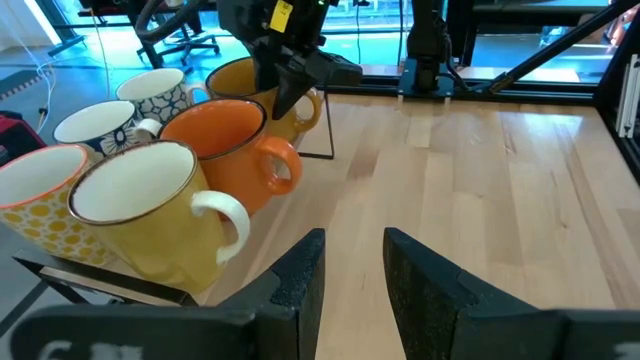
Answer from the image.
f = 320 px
If I'm looking through this camera, how far away is the cream mug at pixel [150, 209], in inches?
8 in
need to line the fingers up with the cream mug at pixel [150, 209], which way, left or right?
left
